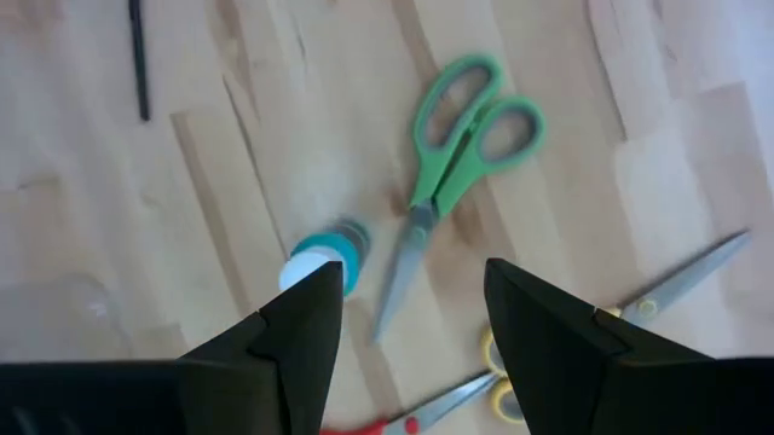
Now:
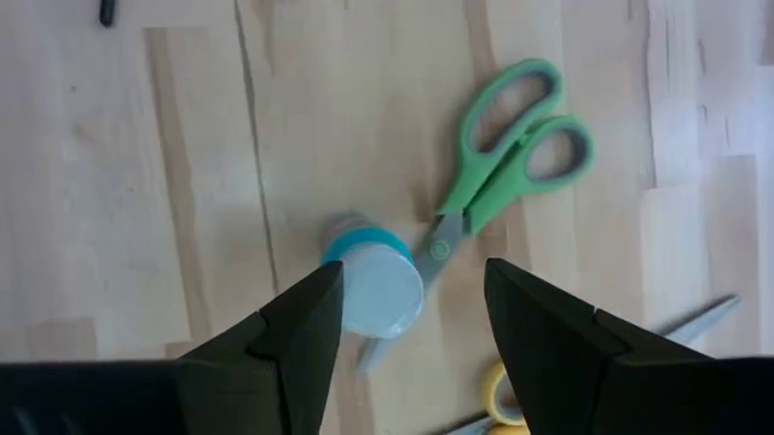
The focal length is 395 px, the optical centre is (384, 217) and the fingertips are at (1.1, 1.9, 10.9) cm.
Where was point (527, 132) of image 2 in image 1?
[476, 119]
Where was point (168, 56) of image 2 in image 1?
[189, 131]
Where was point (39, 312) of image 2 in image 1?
[141, 322]
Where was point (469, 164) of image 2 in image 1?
[427, 161]
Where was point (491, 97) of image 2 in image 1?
[437, 97]
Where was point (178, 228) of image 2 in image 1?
[219, 250]
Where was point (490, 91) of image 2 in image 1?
[433, 92]
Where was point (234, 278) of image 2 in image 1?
[264, 280]
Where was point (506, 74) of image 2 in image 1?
[443, 74]
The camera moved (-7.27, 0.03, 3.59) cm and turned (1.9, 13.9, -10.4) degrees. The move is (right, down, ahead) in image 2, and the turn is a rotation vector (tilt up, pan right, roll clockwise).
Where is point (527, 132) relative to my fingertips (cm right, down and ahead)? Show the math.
Match in image 1: (476, 119)
Lens distortion: small
Without the rotation = (476, 119) rotated by (-1.9, -13.9, 10.4) degrees = (393, 145)
Disparity in x = 393 - 527 = -134 px
Pixels from centre = 393 - 384 = 9 px
Depth = (focal length × move right - pixels from centre × move ahead) / disparity = (395 × (-7.27) - 9 × 3.59) / (-134) = (-2871.65 - 32.31) / (-134) = -2903.96 / (-134) = 21.7 cm
Right of the camera = (x - centre x) × depth / focal length = (527 - 384) × 21.7 / 395 = 7.9 cm
Down from the camera = (y - centre y) × depth / focal length = (132 - 217) × 21.7 / 395 = -4.7 cm
From the fingertips = (right, down, depth) - fingertips = (7.9, -4.7, 21.7) - (1.1, 1.9, 10.9) = (6.8, -6.6, 10.8) cm
Is that point where the fingertips would close? no
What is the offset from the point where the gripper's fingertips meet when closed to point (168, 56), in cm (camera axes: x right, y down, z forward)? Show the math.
Match in image 1: (189, 131)
Lens distortion: small
Without the rotation = (189, 131) rotated by (-1.9, -13.9, 10.4) degrees = (76, 83)
Disparity in x = 76 - 168 = -92 px
Pixels from centre = 76 - 384 = -308 px
Depth = (focal length × move right - pixels from centre × move ahead) / disparity = (395 × (-7.27) - (-308) × 3.59) / (-92) = (-2871.65 - (-1105.72)) / (-92) = -1765.93 / (-92) = 19.2 cm
Right of the camera ≈ -10.7 cm
Down from the camera ≈ -7.9 cm
From the fingertips = (right, down, depth) - fingertips = (-10.7, -7.9, 19.2) - (1.1, 1.9, 10.9) = (-11.8, -9.8, 8.3) cm
Is that point where the fingertips would close? no
